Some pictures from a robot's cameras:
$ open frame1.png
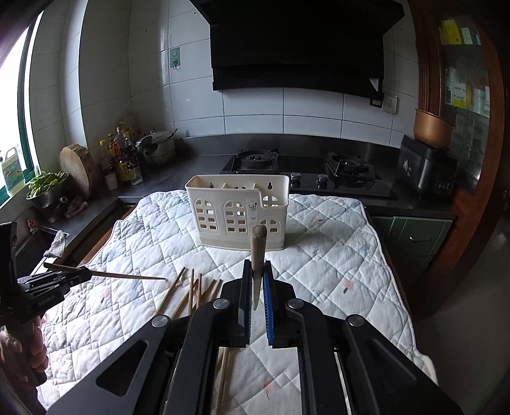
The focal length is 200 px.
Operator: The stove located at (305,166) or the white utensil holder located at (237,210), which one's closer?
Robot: the white utensil holder
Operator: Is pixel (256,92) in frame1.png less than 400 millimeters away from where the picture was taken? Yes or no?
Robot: no
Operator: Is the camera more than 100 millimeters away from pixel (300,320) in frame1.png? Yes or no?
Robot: no
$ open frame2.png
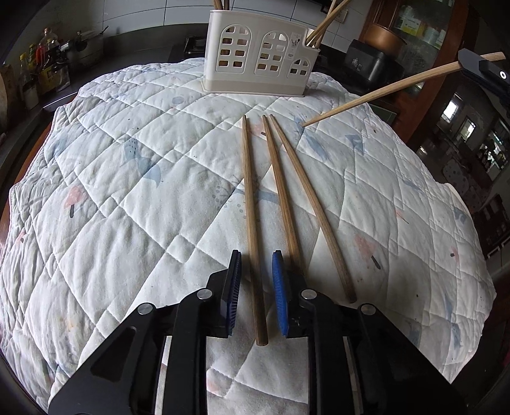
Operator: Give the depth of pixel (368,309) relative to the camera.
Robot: 62 millimeters
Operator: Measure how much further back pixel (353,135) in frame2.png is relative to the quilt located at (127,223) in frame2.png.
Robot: 160 millimeters
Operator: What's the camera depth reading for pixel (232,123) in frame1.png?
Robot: 1026 millimeters
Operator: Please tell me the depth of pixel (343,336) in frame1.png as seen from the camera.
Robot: 62 millimeters
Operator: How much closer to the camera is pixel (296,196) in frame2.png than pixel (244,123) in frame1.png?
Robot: 841 millimeters
